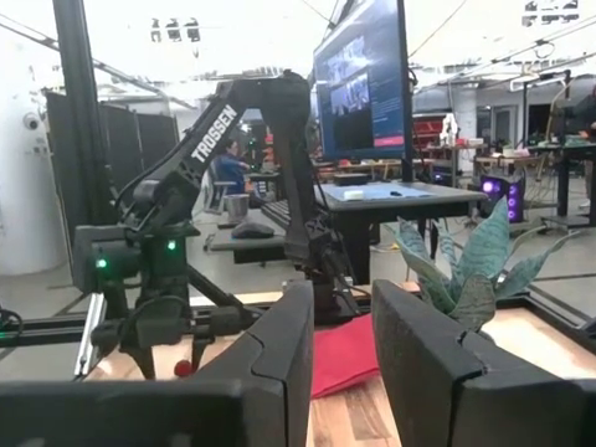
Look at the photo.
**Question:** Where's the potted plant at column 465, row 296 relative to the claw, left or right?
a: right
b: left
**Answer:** a: right

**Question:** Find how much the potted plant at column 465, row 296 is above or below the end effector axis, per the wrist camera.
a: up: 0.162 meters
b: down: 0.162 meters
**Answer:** b: down: 0.162 meters

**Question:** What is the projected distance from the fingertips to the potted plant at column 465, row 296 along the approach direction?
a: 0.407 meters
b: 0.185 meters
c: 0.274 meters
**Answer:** c: 0.274 meters

